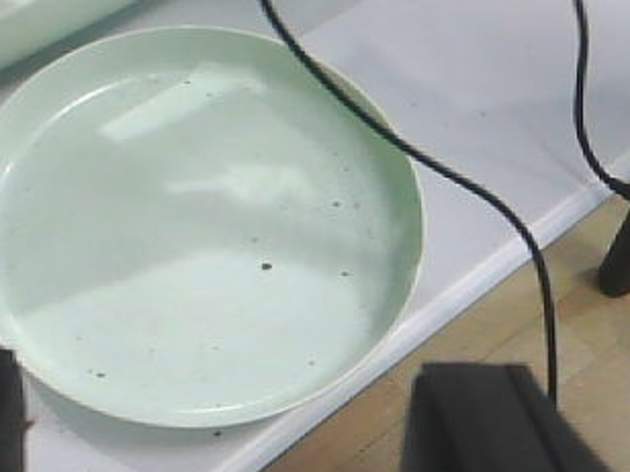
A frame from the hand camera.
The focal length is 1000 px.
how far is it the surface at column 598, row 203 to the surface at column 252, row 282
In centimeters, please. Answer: ~15.9 cm.
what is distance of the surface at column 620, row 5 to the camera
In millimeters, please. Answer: ~507 mm.
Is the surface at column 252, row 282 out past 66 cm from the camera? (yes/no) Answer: No.
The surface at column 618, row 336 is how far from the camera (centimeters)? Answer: ~131.4 cm.
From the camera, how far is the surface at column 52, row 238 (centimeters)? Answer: ~39.9 cm.
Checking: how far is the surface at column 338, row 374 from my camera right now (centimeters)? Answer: ~37.4 cm.
